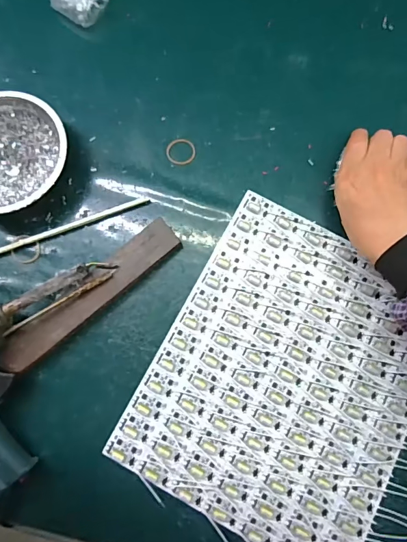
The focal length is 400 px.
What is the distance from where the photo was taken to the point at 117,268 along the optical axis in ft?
1.326

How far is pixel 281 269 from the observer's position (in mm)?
406

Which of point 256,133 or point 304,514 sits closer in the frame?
point 304,514

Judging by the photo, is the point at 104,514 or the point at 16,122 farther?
the point at 16,122

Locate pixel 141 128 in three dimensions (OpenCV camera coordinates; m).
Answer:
(-0.068, -0.158, 0.441)

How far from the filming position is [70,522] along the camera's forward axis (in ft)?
1.283

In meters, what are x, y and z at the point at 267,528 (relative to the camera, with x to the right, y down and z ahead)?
(0.059, 0.231, 0.373)

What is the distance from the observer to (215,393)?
392 mm

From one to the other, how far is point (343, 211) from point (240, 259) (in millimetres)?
113

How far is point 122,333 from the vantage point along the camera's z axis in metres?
0.412

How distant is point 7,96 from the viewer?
41.6 centimetres

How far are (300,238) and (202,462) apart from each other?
0.236 m

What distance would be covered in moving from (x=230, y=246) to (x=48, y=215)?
7.63 inches

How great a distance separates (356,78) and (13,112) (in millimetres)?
378

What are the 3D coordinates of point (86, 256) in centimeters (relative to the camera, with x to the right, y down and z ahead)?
(-12.0, -1.6, 42.6)

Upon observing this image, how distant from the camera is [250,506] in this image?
1.233ft

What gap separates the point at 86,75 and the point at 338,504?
1.688ft

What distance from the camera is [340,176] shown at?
379 mm

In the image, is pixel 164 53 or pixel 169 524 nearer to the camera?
pixel 169 524

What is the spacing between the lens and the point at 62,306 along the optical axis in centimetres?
40.0

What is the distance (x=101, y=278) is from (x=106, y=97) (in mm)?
209
